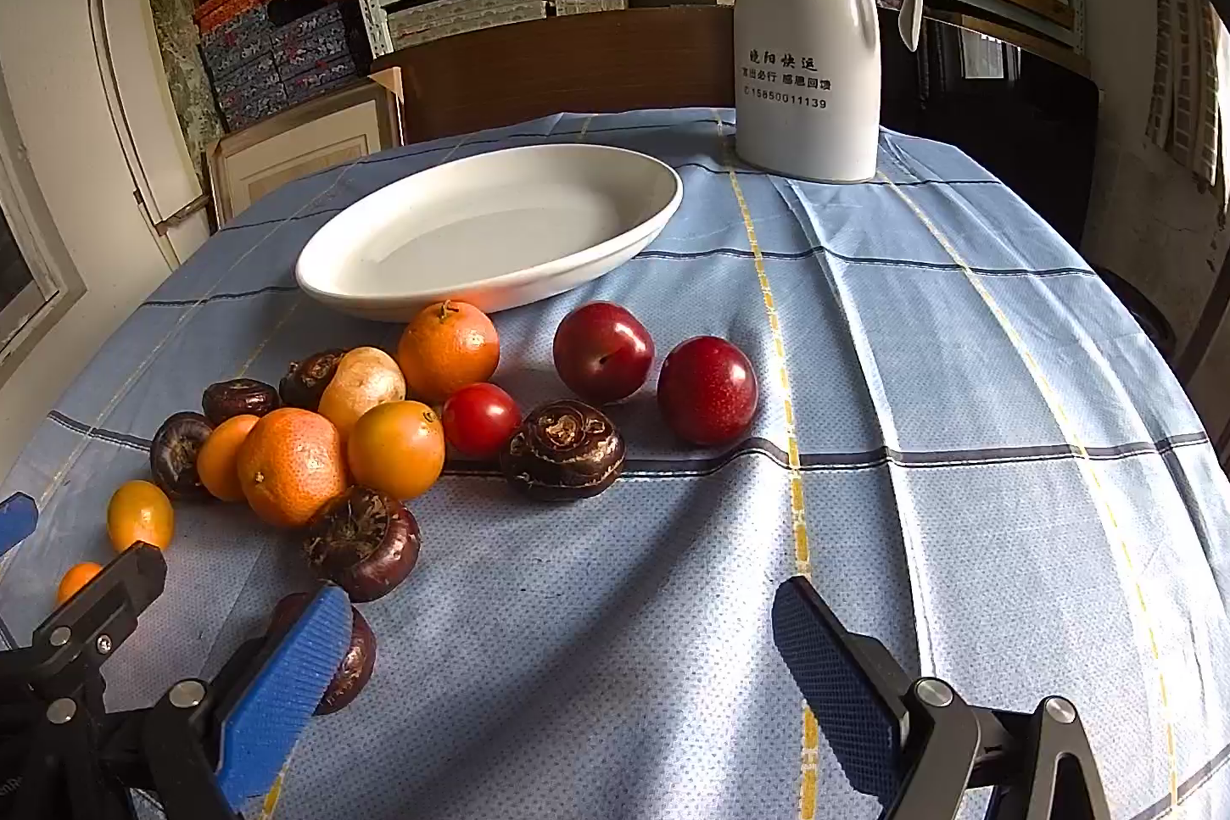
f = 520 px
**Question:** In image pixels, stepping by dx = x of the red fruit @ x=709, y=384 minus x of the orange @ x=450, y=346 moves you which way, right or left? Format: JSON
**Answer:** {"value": "right"}

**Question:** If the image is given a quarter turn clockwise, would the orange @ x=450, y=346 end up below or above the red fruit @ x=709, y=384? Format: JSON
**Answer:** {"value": "above"}

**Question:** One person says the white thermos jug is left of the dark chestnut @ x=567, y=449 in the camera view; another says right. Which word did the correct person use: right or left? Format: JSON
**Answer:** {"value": "right"}

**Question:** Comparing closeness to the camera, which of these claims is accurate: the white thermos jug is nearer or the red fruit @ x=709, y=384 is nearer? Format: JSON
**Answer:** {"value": "the red fruit is nearer"}

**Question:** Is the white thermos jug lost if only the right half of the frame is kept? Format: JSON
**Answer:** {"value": "no"}

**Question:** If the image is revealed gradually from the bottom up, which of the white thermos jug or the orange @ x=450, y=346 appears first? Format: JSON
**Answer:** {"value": "the orange"}

